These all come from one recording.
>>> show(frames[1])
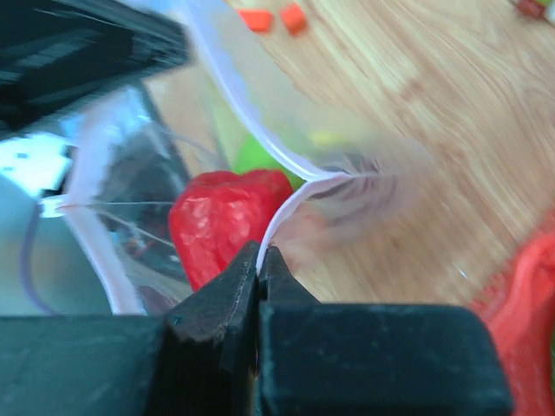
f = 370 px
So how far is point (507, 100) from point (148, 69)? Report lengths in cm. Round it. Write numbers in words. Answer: thirty-eight centimetres
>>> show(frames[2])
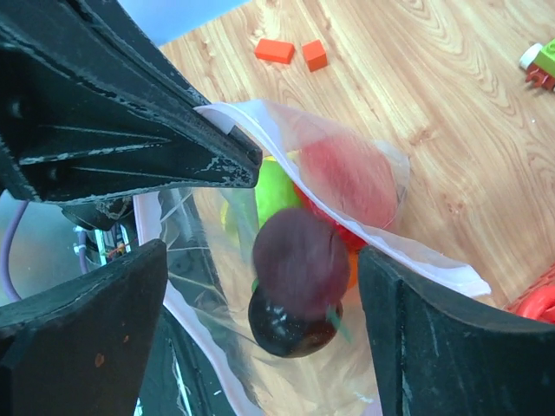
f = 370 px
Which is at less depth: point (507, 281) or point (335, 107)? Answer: point (507, 281)
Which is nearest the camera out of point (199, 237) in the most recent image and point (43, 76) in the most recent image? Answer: point (43, 76) in the most recent image
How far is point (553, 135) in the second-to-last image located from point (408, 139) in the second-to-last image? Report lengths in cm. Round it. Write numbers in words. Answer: fourteen centimetres
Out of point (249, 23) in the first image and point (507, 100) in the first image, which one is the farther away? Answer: point (249, 23) in the first image
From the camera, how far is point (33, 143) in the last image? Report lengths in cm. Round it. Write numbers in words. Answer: twelve centimetres
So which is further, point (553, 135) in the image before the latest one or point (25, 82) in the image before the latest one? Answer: point (553, 135) in the image before the latest one
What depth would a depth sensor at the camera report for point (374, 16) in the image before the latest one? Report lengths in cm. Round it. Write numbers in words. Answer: forty-five centimetres
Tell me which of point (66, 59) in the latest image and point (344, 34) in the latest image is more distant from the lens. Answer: point (344, 34) in the latest image
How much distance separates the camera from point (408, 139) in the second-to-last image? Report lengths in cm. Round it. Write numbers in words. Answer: forty-one centimetres
